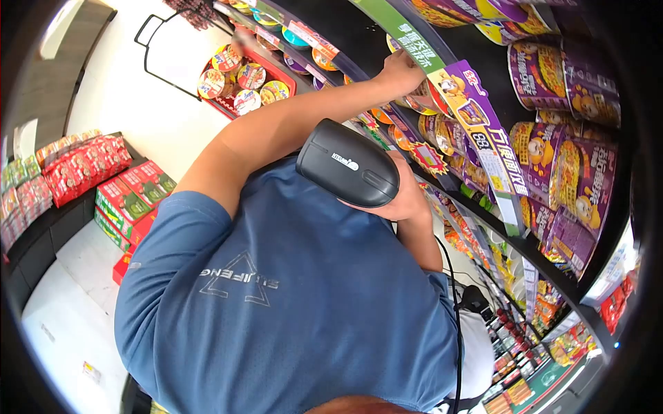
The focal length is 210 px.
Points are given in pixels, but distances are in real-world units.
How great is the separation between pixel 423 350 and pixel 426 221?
17.9 cm

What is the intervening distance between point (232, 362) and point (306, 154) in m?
0.188

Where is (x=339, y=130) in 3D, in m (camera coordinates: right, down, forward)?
(0.015, -0.067, 0.194)

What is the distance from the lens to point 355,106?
271mm

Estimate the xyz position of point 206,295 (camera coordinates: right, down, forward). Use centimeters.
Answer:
(-8.9, 7.2, 13.2)

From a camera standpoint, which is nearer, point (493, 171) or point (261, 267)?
point (261, 267)

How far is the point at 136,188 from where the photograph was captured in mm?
834

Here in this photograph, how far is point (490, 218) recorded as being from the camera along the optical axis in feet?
1.466

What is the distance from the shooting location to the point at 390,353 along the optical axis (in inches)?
5.88

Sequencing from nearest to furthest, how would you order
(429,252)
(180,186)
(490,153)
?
(180,186) → (490,153) → (429,252)

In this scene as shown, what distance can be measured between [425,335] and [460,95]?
29.0 cm

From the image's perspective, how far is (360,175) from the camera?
19.5cm

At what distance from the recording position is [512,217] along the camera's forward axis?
0.305 meters

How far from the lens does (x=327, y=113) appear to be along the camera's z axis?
262 mm

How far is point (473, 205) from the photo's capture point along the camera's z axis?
517mm

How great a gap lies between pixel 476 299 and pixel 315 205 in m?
0.805

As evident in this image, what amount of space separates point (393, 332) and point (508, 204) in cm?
33.5

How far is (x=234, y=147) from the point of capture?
0.234 m

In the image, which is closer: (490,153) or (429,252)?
(490,153)

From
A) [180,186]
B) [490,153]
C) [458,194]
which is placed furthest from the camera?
[458,194]

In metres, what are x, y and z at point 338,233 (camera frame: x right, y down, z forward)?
(0.019, 0.040, 0.264)

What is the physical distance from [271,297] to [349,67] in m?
0.497
